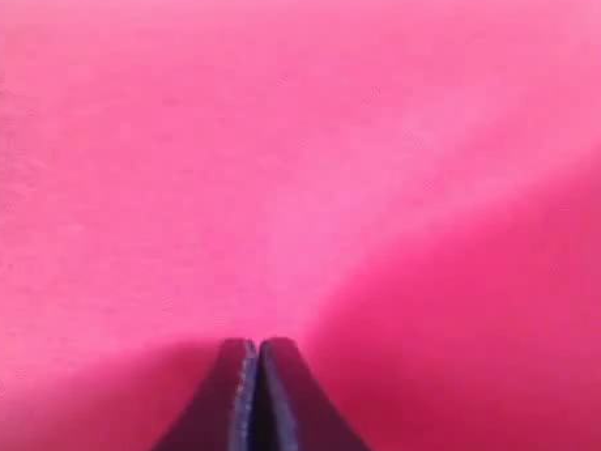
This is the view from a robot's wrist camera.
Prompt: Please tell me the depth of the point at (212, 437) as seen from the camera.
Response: 8.3 centimeters

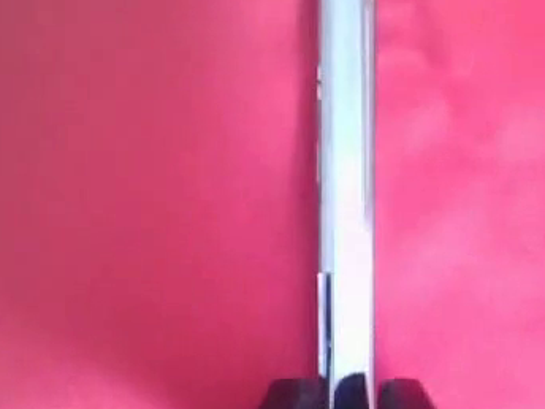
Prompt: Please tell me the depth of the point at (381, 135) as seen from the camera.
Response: 13.0 centimeters

